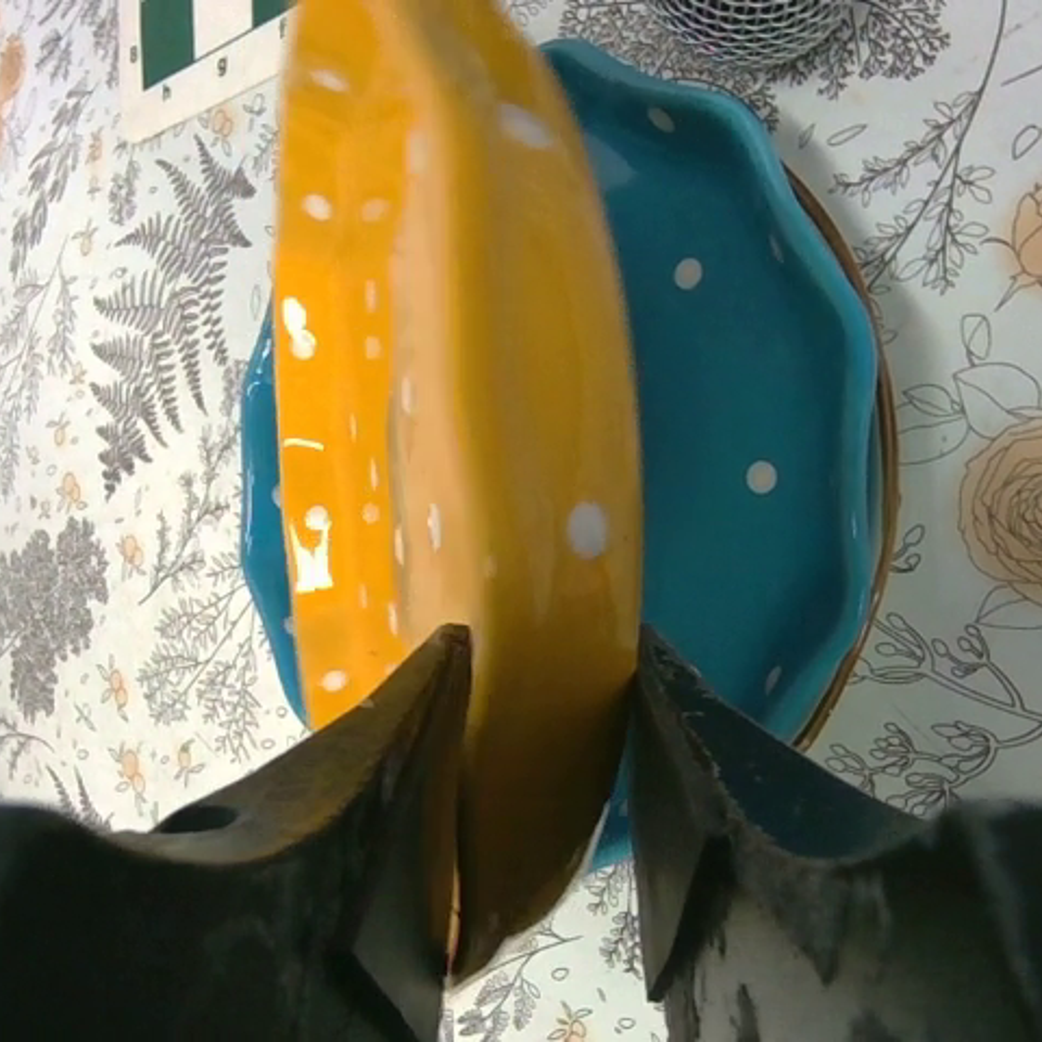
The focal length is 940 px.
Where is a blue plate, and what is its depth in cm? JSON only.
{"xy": [747, 313], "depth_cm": 19.4}
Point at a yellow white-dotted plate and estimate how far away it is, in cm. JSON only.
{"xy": [461, 456], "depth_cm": 11.9}
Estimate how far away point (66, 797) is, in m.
0.44
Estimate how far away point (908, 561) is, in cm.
20.7
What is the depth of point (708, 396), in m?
0.20
